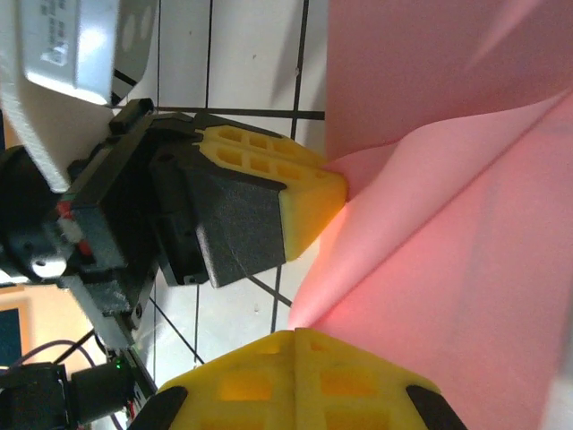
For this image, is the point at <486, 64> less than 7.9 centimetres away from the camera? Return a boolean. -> False
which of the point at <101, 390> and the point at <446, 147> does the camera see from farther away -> The point at <101, 390>
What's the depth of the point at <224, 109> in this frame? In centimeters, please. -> 23.5 centimetres
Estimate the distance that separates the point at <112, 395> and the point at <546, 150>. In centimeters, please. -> 49.1 centimetres
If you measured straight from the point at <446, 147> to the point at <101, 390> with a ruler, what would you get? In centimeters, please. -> 46.8 centimetres
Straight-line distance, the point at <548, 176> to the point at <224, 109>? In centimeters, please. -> 18.9 centimetres
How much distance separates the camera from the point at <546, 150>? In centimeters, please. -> 9.9 centimetres
